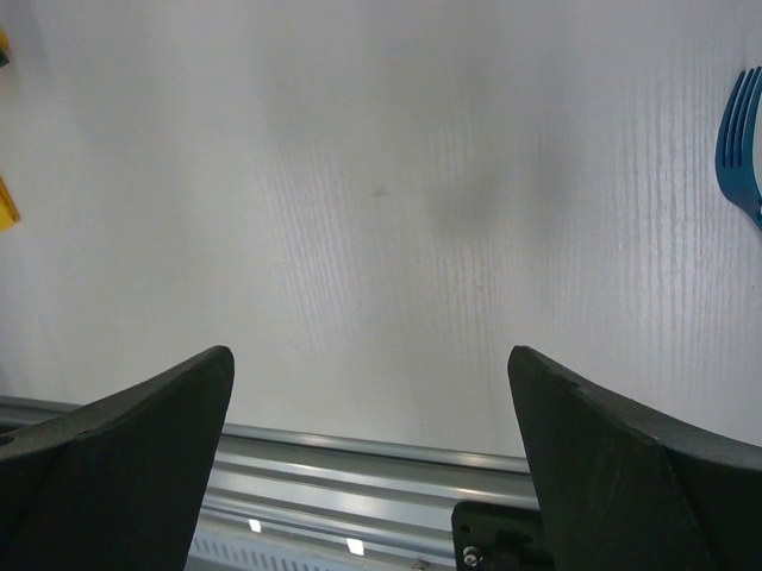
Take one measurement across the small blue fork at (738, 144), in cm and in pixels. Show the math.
Physical span ≈ 5.5 cm
Edge pixels: (738, 76), (738, 206)
Span in the image = 206 - 76 = 130 px
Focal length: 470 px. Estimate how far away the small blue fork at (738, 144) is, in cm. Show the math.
Depth = focal length * physical span / span in the image = 470 * 5.5 / 130 = 19.9 cm
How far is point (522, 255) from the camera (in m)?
0.25
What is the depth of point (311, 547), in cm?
38.6
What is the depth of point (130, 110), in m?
0.31
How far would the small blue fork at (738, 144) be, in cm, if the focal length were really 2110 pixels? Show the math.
Depth = focal length * physical span / span in the image = 2110 * 5.5 / 130 = 89.3 cm
